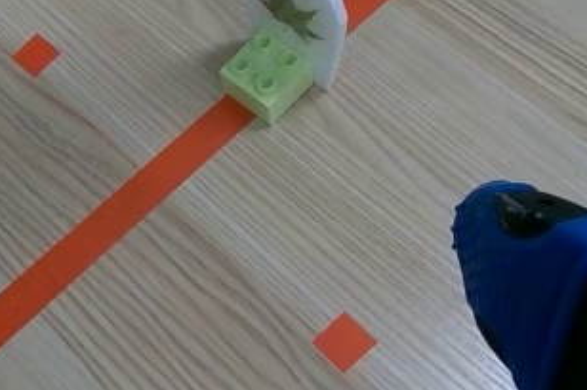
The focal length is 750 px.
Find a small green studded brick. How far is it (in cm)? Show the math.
Position in the image: (267, 77)
Edges: (240, 50), (294, 101)
Size in the image = sqrt((294 - 240)**2 + (101 - 50)**2) = 74 px
True size ~ 3.6 cm
Distance = focal length * true size / size in the image = 750 * 3.6 / 74 = 36.5 cm
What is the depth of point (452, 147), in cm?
35.3
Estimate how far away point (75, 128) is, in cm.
37.3
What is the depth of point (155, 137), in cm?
36.7
